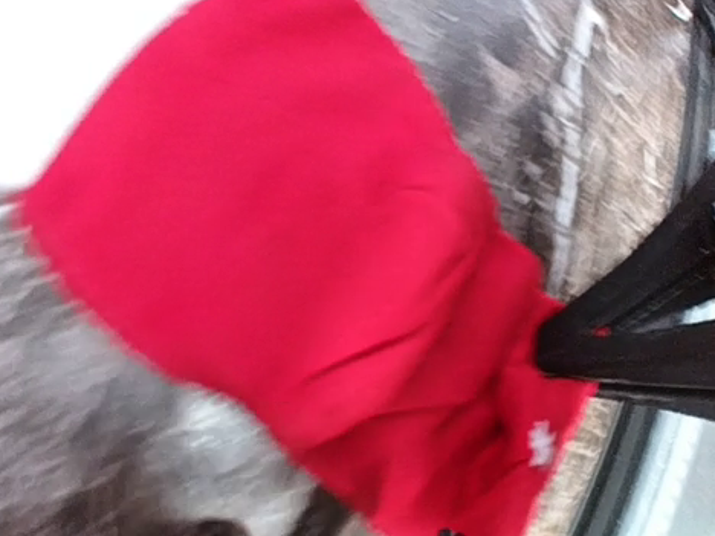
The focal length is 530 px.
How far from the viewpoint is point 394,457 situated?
10.8 cm

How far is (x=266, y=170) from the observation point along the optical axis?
0.092 meters

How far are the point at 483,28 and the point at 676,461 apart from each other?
23.8 centimetres

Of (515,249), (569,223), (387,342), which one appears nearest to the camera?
(387,342)

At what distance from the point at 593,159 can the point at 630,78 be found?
0.220ft

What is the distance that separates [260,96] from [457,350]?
7.0 cm

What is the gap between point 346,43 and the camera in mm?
103

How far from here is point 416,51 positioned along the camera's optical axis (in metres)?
0.123

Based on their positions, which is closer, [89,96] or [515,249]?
[89,96]

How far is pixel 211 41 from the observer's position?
0.290 feet

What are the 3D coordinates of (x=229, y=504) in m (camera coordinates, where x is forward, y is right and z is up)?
(0.091, -0.024, -0.045)

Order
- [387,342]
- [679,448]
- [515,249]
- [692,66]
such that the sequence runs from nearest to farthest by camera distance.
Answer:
[387,342] < [515,249] < [679,448] < [692,66]

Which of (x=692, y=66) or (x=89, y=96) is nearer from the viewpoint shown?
(x=89, y=96)

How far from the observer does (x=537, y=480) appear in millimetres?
110

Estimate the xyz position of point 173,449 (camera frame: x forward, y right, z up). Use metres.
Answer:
(0.085, -0.032, -0.032)

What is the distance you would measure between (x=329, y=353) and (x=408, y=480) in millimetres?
39

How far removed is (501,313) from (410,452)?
0.137 ft

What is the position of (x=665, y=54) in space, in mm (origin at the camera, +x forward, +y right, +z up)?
(246, 175, 122)

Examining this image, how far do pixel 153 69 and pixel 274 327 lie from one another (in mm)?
51

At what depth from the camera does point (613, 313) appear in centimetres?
12.8

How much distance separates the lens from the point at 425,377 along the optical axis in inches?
4.43

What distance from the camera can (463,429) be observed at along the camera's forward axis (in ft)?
0.392

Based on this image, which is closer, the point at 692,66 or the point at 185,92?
the point at 185,92
